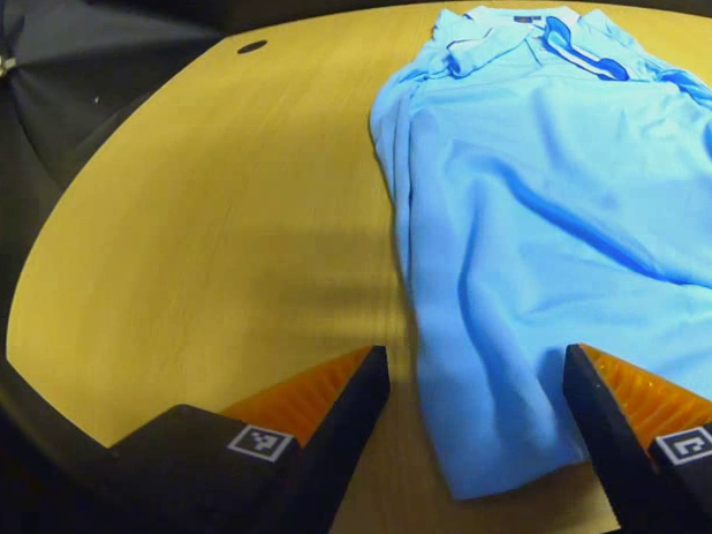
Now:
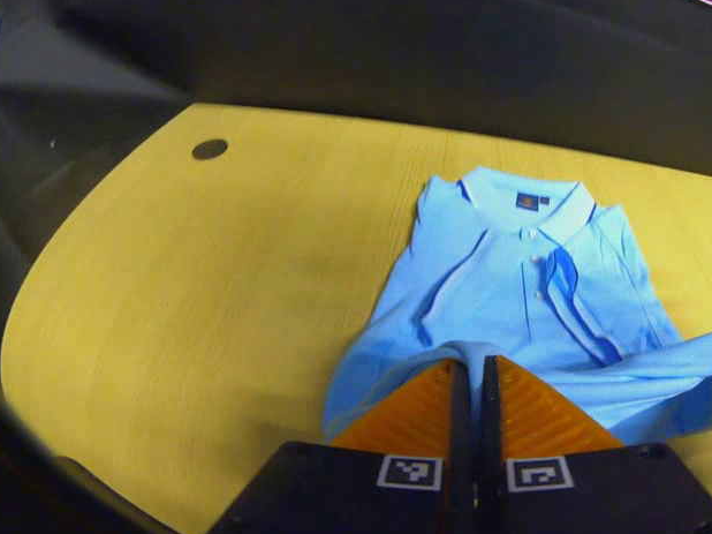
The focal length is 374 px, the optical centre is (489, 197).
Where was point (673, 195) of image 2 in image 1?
[652, 21]
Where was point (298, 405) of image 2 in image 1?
[354, 128]
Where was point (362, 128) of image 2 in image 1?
[380, 12]
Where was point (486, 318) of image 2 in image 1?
[506, 65]
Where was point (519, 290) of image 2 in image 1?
[529, 53]
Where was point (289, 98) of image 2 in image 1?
[315, 5]
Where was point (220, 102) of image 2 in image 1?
[249, 28]
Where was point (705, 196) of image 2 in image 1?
[683, 24]
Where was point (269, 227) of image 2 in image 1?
[319, 61]
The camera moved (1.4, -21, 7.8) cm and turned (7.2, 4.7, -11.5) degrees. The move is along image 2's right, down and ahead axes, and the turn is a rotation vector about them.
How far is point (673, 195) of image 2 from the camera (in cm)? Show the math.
Match in image 1: (652, 21)
Lens distortion: too large to triangulate
Estimated depth ≈ 50.9 cm
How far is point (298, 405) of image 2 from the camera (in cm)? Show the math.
Match in image 1: (354, 128)
Lens distortion: too large to triangulate
Estimated depth ≈ 19.2 cm
